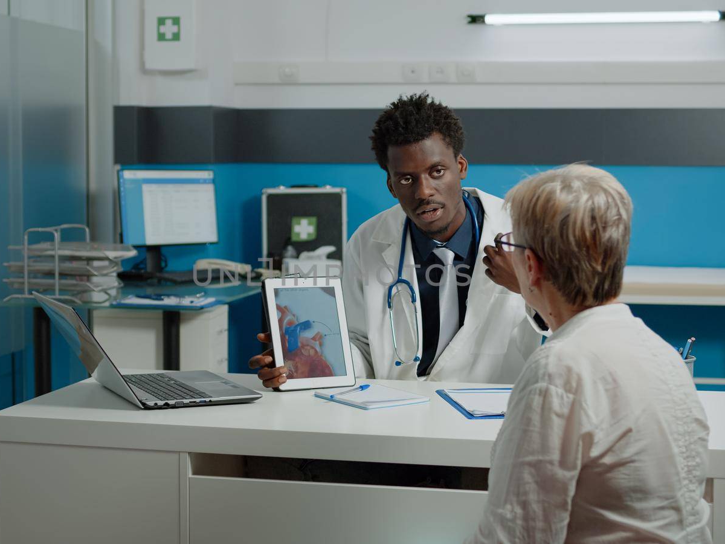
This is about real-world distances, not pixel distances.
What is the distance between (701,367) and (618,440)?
3.33m

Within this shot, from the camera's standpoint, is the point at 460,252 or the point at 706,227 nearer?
the point at 460,252

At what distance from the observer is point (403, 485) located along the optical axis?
1.73 metres

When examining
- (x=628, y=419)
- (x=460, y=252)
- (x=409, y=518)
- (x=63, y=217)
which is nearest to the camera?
(x=628, y=419)

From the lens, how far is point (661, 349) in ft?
3.47

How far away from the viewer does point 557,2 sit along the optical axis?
13.5 feet

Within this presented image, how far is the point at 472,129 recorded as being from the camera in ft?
13.5

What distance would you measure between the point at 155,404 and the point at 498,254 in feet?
2.21

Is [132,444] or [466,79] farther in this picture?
[466,79]

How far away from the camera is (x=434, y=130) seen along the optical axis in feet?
6.63

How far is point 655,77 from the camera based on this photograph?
4.01 m

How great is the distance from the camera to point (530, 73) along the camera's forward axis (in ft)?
13.4

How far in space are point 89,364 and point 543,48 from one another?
3093mm

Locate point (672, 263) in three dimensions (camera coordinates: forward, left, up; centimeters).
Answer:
(406, -145, 4)

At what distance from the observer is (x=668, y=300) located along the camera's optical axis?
3546 millimetres

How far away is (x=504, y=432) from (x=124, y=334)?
2.59 metres

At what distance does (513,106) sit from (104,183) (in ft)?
6.58

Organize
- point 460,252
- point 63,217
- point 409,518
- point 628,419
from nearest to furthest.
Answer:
point 628,419
point 409,518
point 460,252
point 63,217

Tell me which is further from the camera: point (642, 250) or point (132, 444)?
point (642, 250)

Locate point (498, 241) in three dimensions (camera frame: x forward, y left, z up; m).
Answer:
(1.28, -0.20, 0.05)

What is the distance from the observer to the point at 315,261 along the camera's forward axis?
3.99m

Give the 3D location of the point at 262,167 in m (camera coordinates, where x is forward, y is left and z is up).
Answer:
(4.31, 0.50, 0.53)

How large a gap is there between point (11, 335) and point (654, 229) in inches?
114
